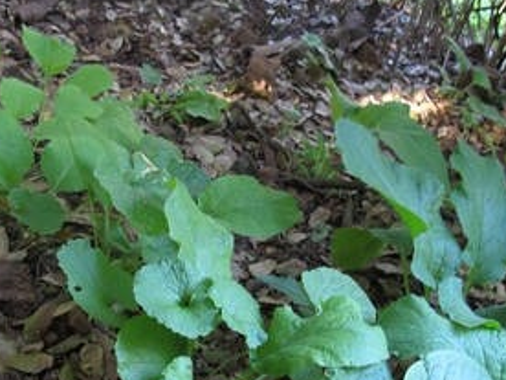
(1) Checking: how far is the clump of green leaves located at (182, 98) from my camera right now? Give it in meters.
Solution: 1.37
